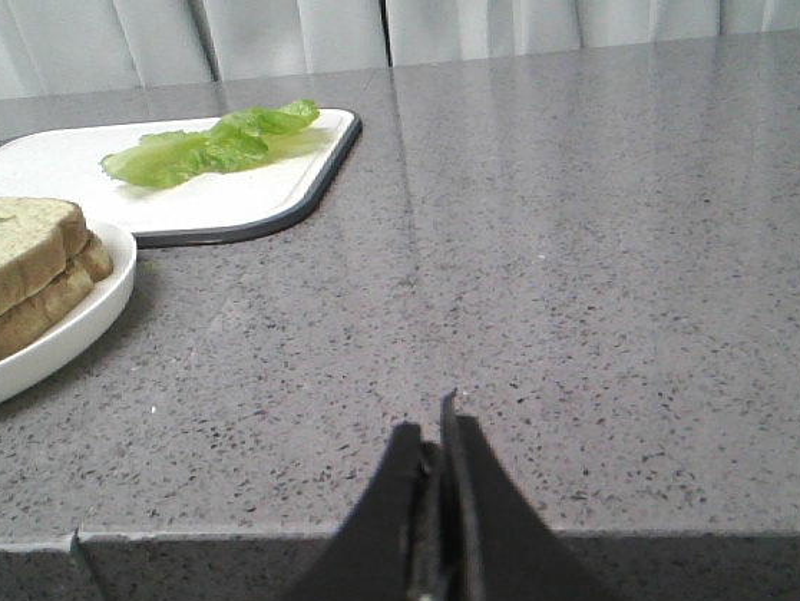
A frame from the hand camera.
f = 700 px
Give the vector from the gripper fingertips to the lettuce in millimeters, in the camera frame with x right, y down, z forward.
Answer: -126, -127, 364
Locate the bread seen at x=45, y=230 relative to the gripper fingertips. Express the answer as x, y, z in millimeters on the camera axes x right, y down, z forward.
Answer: -175, -55, 207
